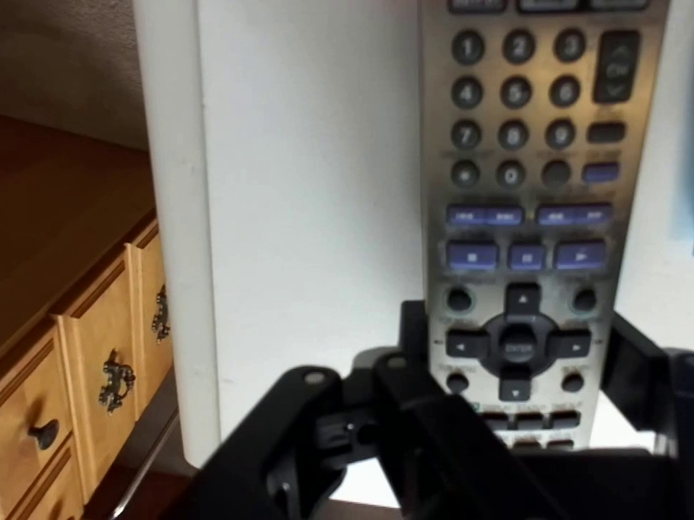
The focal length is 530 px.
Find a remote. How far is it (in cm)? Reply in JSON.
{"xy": [538, 66], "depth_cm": 10.5}
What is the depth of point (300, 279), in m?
0.181
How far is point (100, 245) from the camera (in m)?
0.657
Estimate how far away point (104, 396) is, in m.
0.696
